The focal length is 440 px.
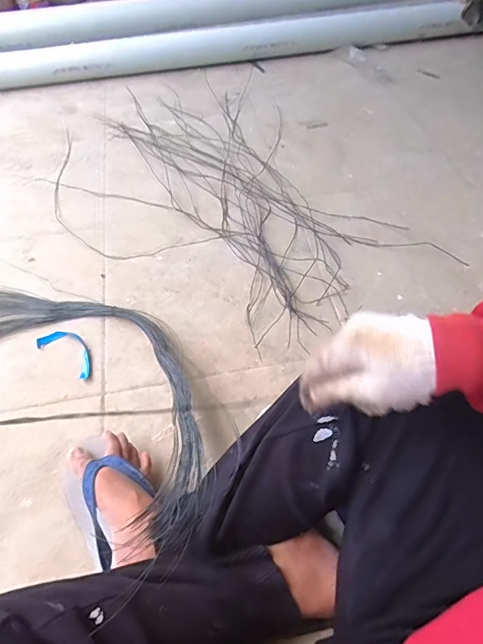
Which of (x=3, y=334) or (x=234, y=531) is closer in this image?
(x=234, y=531)

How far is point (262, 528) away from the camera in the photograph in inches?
17.89

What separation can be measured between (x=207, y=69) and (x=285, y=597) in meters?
1.25

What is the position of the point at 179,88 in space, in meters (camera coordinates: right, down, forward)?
(-0.159, -0.603, 1.139)

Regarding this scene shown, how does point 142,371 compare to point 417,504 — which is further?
point 142,371

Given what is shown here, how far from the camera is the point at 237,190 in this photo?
2.974 ft

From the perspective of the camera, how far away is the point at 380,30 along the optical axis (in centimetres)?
127.5

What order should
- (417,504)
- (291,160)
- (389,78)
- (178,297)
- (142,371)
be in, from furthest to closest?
1. (389,78)
2. (291,160)
3. (178,297)
4. (142,371)
5. (417,504)

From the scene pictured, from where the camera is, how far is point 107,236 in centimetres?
87.0

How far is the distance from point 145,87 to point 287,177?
1.616 ft

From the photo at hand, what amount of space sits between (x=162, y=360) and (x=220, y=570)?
0.31 m

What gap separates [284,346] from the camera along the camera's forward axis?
706mm

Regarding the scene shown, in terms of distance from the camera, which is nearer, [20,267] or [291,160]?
[20,267]

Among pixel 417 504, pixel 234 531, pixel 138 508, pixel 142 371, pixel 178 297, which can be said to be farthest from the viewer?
pixel 178 297

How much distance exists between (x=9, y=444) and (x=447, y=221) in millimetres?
839

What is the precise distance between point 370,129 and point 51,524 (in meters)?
0.98

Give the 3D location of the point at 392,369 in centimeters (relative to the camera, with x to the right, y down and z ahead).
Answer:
(10.9, 3.4, 31.9)

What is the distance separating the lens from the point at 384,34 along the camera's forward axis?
127.8 centimetres

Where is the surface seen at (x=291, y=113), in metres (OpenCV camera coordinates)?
(0.124, -0.517, 1.090)

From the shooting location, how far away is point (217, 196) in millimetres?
916

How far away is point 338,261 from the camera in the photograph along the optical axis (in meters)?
0.80

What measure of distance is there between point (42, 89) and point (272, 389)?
1087 mm

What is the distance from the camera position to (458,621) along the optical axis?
0.28 metres
